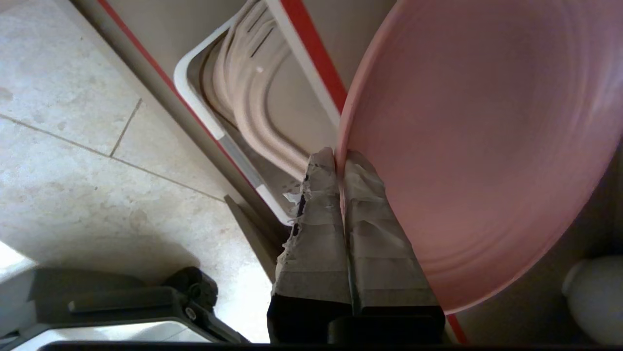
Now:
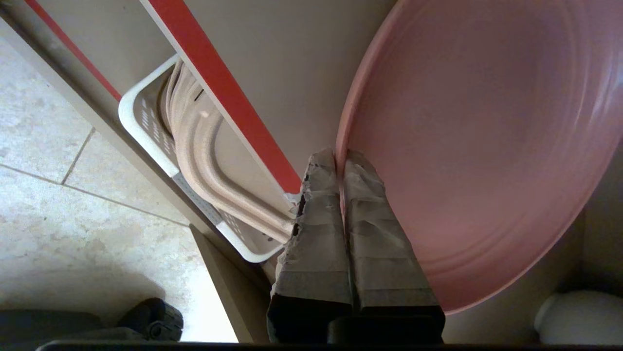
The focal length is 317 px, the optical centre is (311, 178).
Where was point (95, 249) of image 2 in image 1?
[138, 219]
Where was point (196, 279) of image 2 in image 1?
[228, 251]
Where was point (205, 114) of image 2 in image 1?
[260, 69]
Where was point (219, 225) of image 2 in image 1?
[258, 188]
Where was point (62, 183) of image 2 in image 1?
[110, 156]
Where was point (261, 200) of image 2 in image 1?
[306, 152]
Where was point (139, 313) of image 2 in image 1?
[179, 279]
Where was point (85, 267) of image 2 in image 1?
[130, 235]
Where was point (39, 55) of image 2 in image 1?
[97, 32]
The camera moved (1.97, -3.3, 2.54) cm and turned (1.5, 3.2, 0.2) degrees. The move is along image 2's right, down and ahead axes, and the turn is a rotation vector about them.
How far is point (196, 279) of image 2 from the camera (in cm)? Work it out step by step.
Match in image 1: (228, 251)
Lens distortion: small
With the camera's turn undone = (228, 251) rotated by (-1.5, -3.2, -0.2) degrees = (208, 261)
Disparity in y = 261 - 279 = -18 px
Pixels from centre = 261 - 178 = 83 px
Depth = (focal length * move down - pixels from centre * move ahead) / disparity = (317 * (-3.3) - 83 * 2.54) / (-18) = (-1046.1 - 210.82) / (-18) = -1256.92 / (-18) = 69.8 cm
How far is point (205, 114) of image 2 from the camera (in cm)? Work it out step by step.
Match in image 1: (260, 69)
Lens distortion: small
With the camera's turn undone = (260, 69) rotated by (-1.5, -3.2, -0.2) degrees = (242, 77)
Disparity in x = 242 - 205 = 37 px
Pixels from centre = 242 - 311 = -69 px
Depth = (focal length * move right - pixels from centre * move ahead) / disparity = (317 * 1.97 - (-69) * 2.54) / 37 = (624.49 - (-175.26)) / 37 = 799.75 / 37 = 21.6 cm
